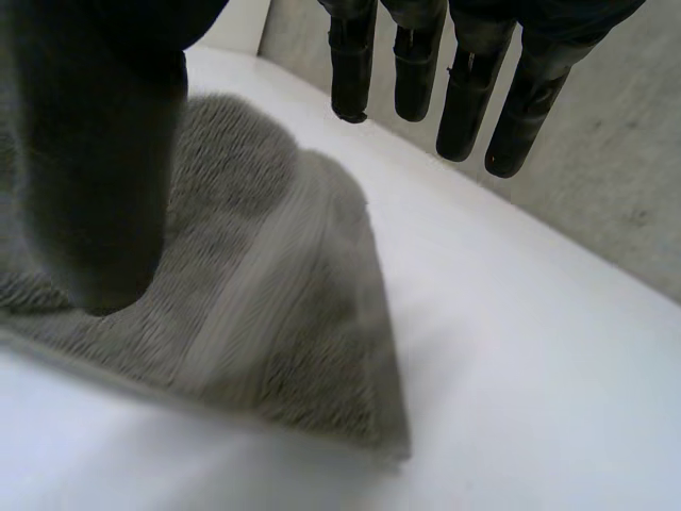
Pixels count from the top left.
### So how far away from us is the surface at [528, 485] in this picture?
218 mm

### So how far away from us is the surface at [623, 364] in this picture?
365 mm

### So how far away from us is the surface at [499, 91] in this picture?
631 mm

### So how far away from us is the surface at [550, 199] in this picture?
619 mm

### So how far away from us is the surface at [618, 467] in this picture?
253 mm

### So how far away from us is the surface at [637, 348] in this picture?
401 mm

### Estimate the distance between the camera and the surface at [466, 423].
242 mm

